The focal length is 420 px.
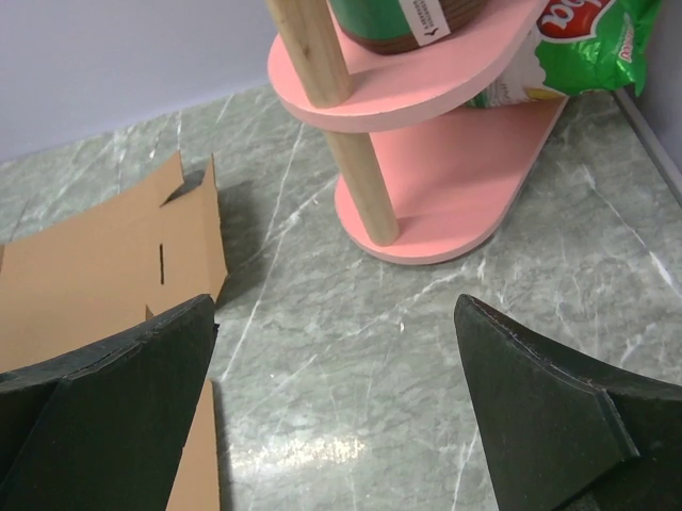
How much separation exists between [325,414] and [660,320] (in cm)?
28.0

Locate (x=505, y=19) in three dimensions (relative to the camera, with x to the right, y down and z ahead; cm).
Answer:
(9.7, -14.4, 25.6)

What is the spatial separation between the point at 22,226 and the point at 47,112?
0.200 metres

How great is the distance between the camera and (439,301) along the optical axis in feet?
1.261

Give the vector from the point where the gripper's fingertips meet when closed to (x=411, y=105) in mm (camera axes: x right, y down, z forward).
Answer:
(42, -104, 94)

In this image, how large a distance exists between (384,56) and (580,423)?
10.06 inches

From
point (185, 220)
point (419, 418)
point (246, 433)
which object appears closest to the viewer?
point (419, 418)

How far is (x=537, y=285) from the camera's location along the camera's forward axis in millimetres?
366

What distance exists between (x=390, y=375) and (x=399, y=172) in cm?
20.4

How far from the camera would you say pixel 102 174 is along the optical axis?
2.096 feet

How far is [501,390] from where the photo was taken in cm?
10.4

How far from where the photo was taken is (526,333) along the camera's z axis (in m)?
0.105

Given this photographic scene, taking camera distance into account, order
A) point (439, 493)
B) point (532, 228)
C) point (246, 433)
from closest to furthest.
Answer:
point (439, 493) → point (246, 433) → point (532, 228)

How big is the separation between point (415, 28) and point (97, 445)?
256 mm

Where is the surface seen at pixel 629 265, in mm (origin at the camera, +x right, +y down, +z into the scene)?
(239, 11, 353)

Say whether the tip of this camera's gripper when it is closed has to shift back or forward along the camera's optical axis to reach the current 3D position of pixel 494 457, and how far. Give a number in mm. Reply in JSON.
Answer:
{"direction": "back", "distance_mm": 39}

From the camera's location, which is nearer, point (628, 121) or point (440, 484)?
point (440, 484)

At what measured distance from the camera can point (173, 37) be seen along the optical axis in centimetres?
58.9

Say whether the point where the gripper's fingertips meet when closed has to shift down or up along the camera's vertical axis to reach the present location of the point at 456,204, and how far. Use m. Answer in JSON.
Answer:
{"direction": "up", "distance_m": 0.064}

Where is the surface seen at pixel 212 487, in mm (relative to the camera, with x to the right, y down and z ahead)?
(-115, 198, 351)

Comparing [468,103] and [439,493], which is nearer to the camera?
[439,493]

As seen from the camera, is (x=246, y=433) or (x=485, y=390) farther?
(x=246, y=433)

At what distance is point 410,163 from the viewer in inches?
17.25

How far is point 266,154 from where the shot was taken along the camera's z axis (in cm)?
55.3

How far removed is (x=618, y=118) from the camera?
432 mm

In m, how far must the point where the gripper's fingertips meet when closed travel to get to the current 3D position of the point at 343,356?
0.246

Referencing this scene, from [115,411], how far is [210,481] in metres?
0.321
